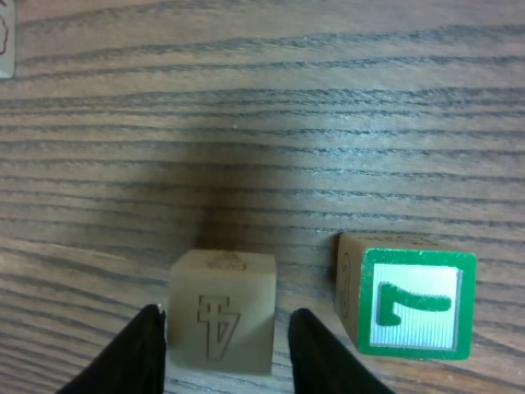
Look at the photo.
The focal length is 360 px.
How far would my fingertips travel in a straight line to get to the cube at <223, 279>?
16 millimeters
